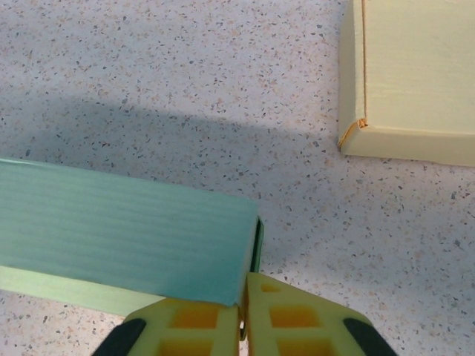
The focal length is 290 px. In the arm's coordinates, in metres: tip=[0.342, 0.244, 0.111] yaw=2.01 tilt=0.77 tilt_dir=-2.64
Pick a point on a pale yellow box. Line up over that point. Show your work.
Pale yellow box: pixel (408, 50)
Spot straight below the gripper: (251, 281)
Error right in the image ≈ 0.102 m
Error up in the image ≈ 0.137 m
Image right, in the arm's axes = (cos(yaw), sin(yaw)) = (cos(2.01), sin(2.01)) = (-0.425, 0.905)
Image up, in the arm's axes = (-sin(yaw), cos(yaw)) = (-0.905, -0.425)
Move = error right * image right + error up * image up = 0.102 * (-0.425, 0.905) + 0.137 * (-0.905, -0.425) = (-0.167, 0.034) m
Goal = tip + move = (0.342, 0.244) + (-0.167, 0.034) = (0.175, 0.278) m
Length of the move = sqrt((-0.167)^2 + 0.034^2) = 0.170 m
Already lined up (within 0.02 m)? 0.170 >= 0.02, so no
